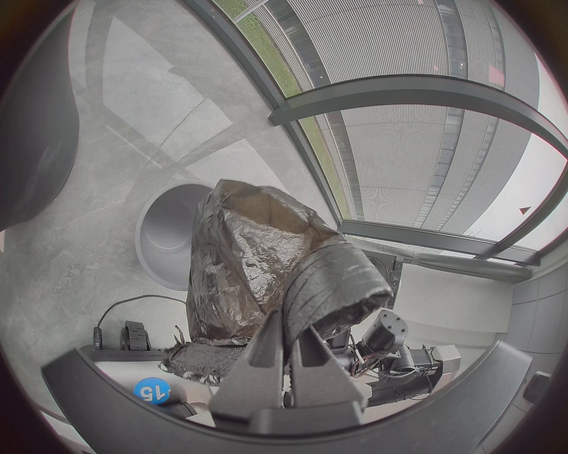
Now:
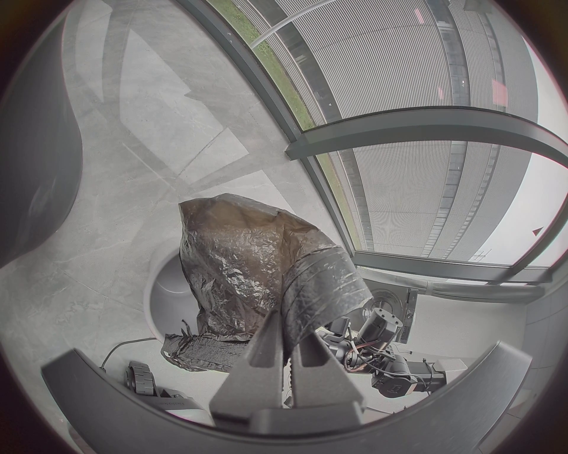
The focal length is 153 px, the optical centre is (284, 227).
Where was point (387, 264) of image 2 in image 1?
[374, 233]
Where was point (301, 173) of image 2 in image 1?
[284, 138]
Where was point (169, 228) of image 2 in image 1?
[158, 187]
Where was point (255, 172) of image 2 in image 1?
[238, 136]
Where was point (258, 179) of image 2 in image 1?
[241, 143]
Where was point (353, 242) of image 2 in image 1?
[341, 212]
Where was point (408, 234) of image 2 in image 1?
[394, 202]
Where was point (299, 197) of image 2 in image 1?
[283, 162]
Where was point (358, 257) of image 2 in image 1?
[346, 226]
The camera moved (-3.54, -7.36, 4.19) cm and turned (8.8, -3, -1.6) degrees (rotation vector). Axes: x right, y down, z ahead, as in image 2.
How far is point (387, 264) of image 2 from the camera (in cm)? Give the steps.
In image 1: (374, 233)
Lens distortion: too large to triangulate
Depth ≈ 147.3 cm
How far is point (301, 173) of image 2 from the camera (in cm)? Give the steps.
In image 1: (284, 138)
Lens distortion: too large to triangulate
Depth ≈ 85.0 cm
